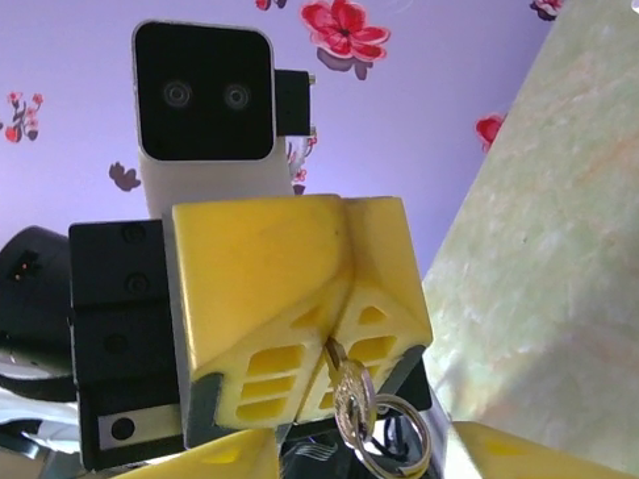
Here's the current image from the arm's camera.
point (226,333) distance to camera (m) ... 0.086
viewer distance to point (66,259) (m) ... 0.213
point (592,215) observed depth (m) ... 0.385
